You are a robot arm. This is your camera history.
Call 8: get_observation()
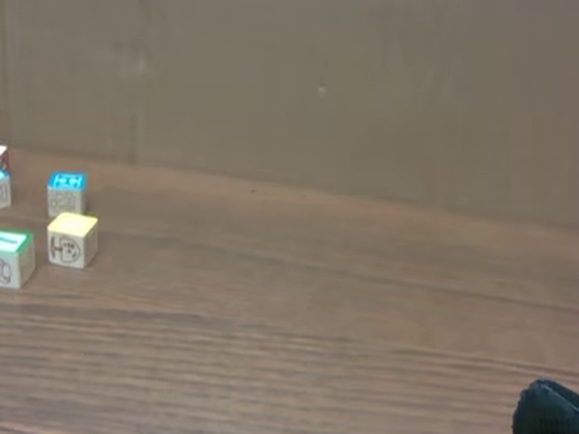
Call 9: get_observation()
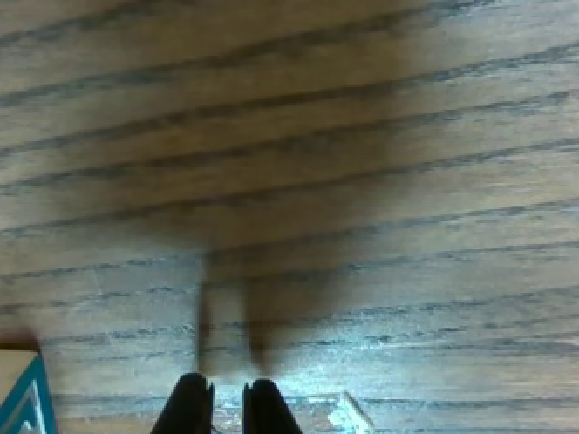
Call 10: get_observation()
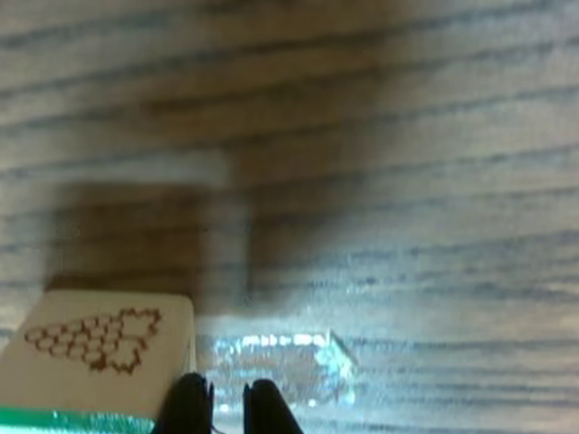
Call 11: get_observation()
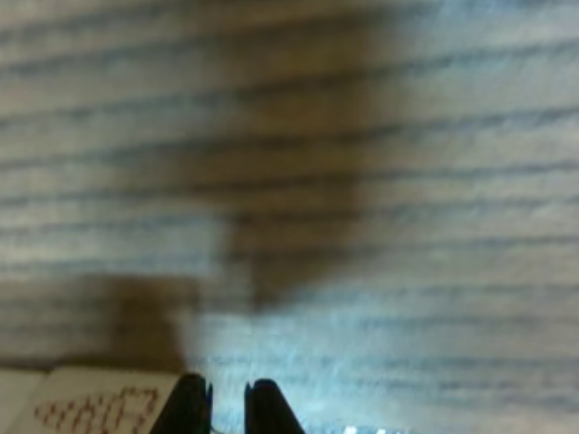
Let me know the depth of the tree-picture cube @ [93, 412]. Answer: 107 mm.
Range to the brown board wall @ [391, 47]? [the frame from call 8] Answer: 577 mm.
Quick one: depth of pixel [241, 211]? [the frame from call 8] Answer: 568 mm.
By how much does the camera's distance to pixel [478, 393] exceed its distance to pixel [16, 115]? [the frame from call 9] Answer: 20 mm.
